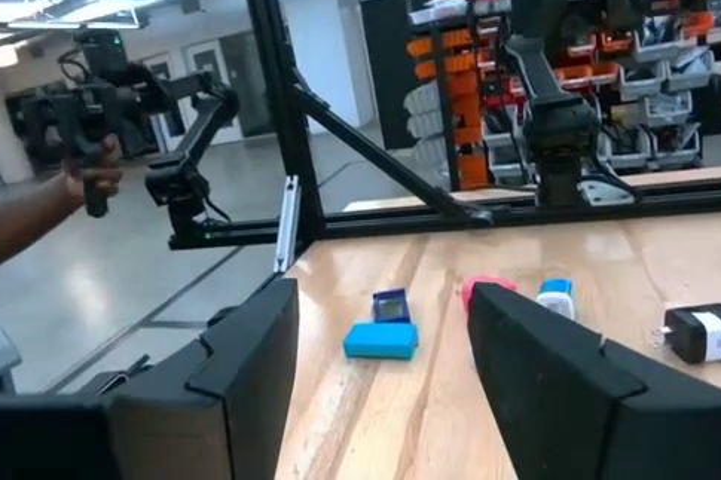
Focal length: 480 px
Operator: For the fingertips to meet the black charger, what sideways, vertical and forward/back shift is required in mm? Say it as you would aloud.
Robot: right by two hundred forty-six millimetres, down by one hundred thirty-five millimetres, forward by one hundred eighty-four millimetres
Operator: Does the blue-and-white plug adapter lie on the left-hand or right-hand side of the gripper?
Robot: right
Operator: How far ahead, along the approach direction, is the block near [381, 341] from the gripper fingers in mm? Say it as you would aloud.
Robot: two hundred sixty millimetres
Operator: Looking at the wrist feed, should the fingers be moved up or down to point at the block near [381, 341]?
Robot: down
